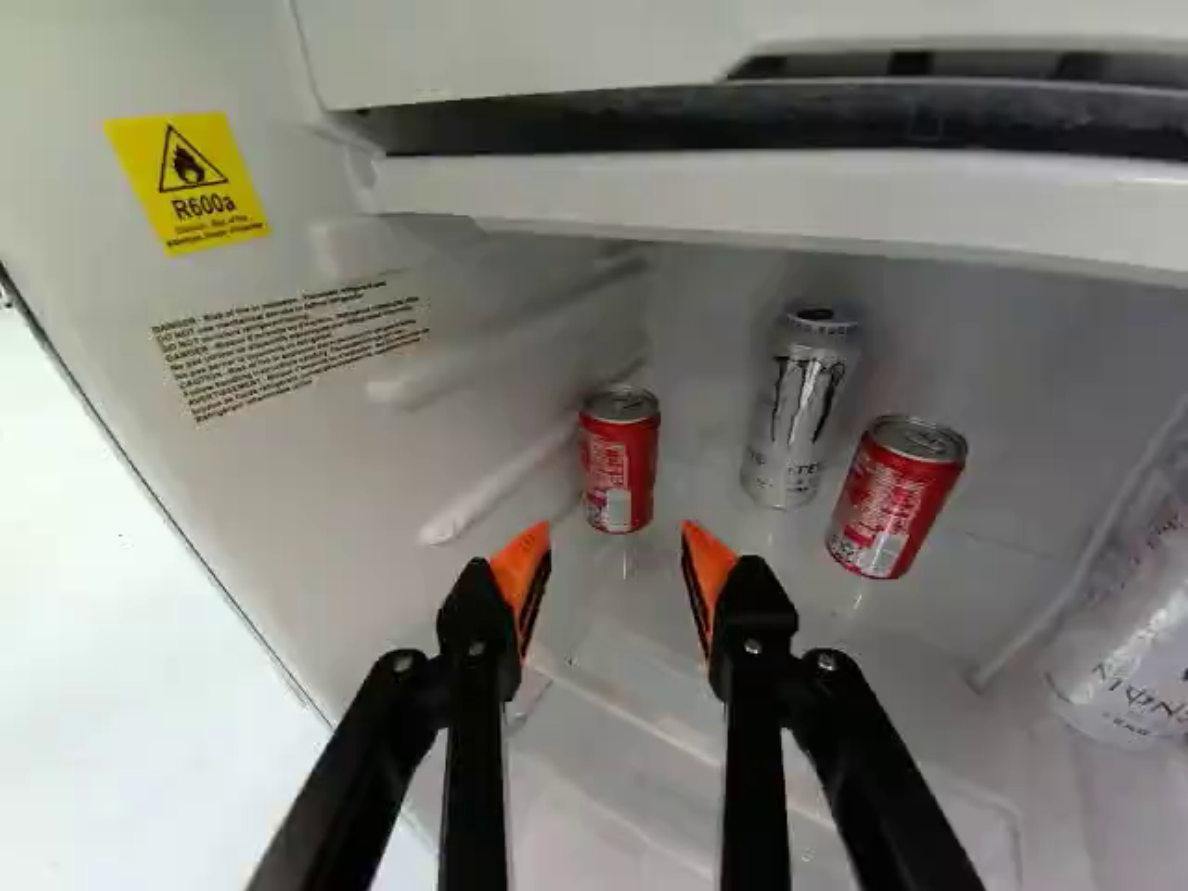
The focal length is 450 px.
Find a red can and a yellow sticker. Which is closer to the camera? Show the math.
Red can: pixel (617, 463), depth ~ 30.4 cm
Yellow sticker: pixel (188, 182), depth ~ 11.8 cm
Comparison: 11.8 < 30.4
Answer: yellow sticker
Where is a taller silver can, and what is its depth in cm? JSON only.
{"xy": [799, 411], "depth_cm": 31.3}
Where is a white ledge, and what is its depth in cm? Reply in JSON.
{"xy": [799, 192], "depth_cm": 9.9}
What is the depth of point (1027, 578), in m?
0.356
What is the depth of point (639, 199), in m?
0.116
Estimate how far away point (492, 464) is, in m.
0.266
